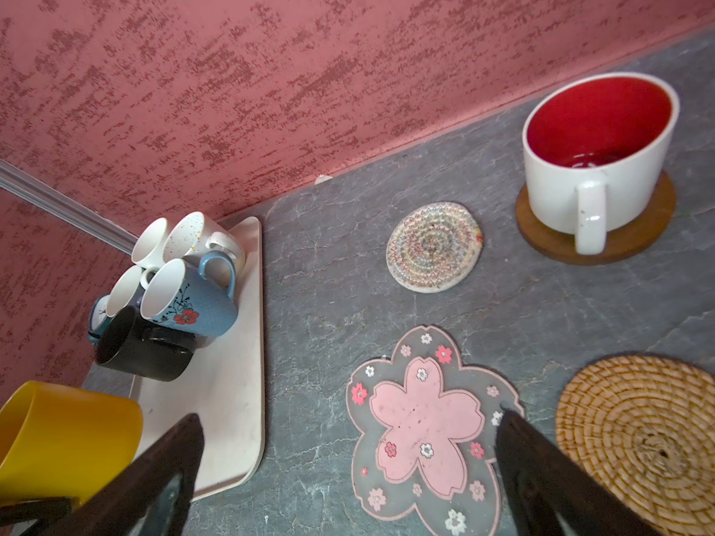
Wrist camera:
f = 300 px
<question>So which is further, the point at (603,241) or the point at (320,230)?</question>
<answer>point at (320,230)</answer>
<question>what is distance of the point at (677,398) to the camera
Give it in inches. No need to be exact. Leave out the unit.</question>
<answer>8</answer>
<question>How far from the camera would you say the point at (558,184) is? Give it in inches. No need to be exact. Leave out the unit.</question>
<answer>9</answer>
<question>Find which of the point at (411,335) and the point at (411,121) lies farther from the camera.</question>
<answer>point at (411,121)</answer>
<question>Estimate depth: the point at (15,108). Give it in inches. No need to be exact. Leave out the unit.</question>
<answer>18</answer>
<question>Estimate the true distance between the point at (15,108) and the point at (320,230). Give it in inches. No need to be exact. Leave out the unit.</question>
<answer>21</answer>
